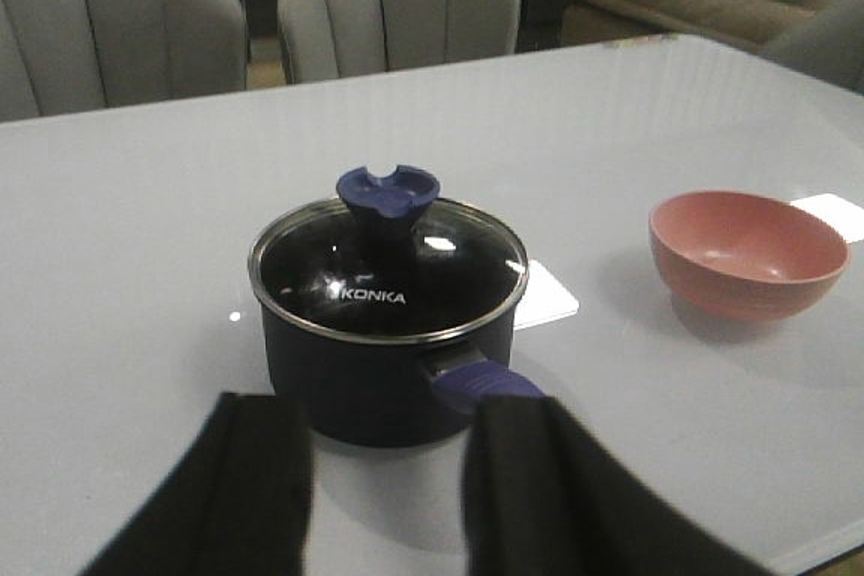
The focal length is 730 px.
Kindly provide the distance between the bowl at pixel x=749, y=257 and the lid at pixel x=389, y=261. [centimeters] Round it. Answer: approx. 33 centimeters
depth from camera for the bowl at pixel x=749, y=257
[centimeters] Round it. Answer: approx. 58 centimeters
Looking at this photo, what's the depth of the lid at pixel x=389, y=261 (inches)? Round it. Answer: approx. 16 inches
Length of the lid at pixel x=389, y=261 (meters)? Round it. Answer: approx. 0.17 meters
